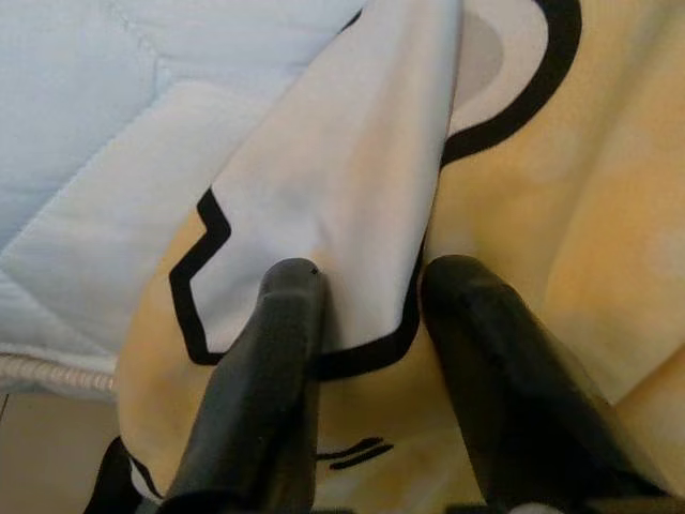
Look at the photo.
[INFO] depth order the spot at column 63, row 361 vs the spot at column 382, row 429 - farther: spot at column 63, row 361
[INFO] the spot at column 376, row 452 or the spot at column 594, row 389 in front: spot at column 594, row 389
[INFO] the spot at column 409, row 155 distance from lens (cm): 9.3
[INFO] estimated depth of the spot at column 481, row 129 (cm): 9.4
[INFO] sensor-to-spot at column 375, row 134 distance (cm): 9.5
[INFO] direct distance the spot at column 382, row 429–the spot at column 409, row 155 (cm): 6.4
